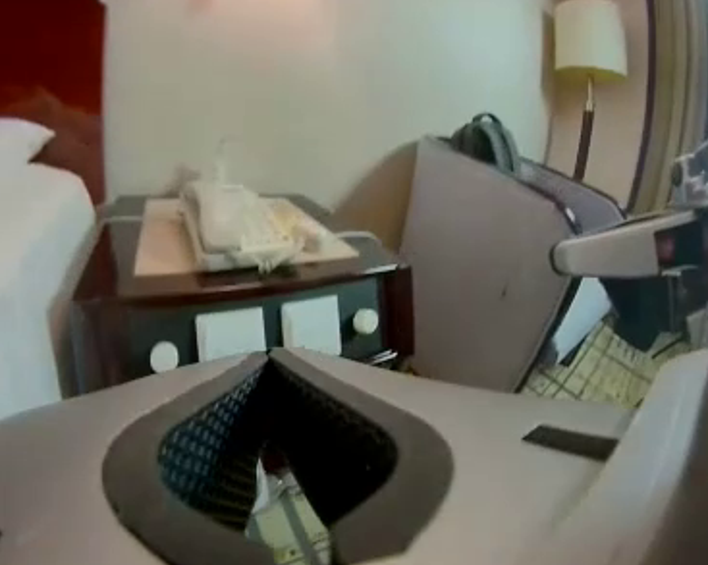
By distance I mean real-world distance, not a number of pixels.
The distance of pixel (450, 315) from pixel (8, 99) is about 1241 mm.
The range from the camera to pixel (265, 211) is 477 mm.
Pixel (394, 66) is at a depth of 802 mm.
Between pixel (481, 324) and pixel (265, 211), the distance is 617 mm.
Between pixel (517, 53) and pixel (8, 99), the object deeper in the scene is pixel (517, 53).
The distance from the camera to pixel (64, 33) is 255 mm.
